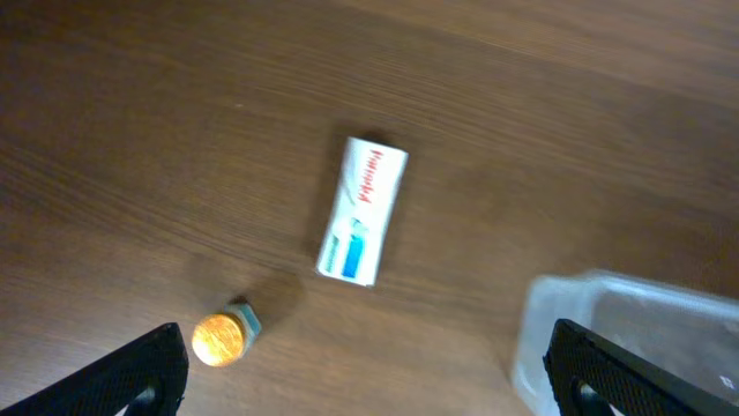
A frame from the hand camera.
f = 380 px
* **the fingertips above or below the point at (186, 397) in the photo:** above
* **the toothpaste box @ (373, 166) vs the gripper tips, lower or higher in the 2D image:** higher
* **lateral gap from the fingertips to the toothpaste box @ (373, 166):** 2 mm right
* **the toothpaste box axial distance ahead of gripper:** 241 mm
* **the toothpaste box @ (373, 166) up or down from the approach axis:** down
